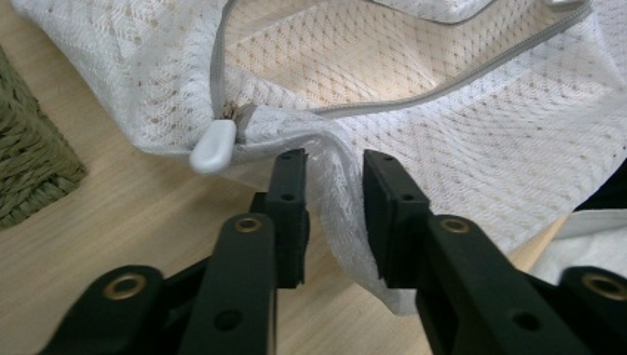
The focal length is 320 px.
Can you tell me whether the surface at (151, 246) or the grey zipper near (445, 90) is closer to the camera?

That would be the surface at (151, 246).

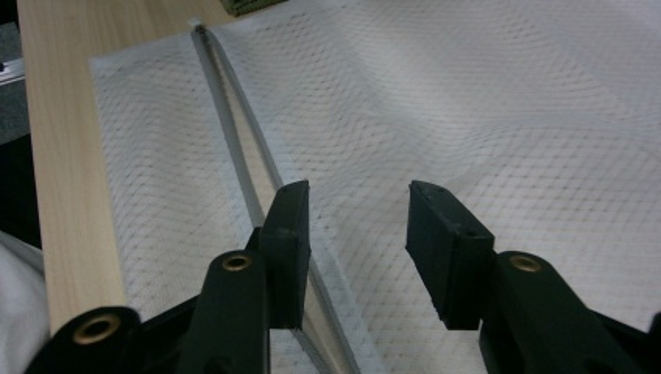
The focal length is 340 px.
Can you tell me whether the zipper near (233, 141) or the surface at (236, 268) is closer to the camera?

That would be the surface at (236, 268).

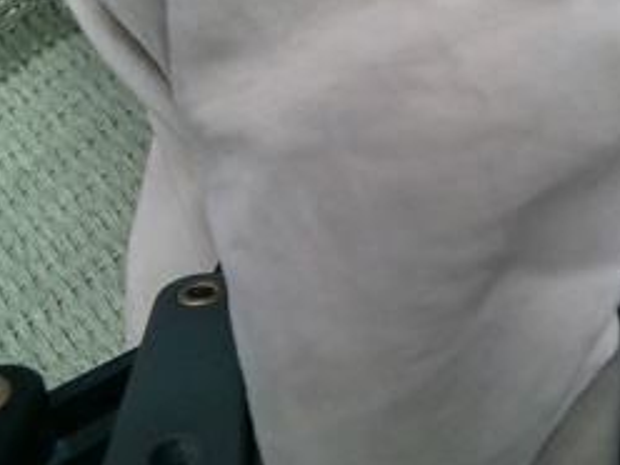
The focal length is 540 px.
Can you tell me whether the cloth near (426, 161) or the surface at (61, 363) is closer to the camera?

That would be the cloth near (426, 161).

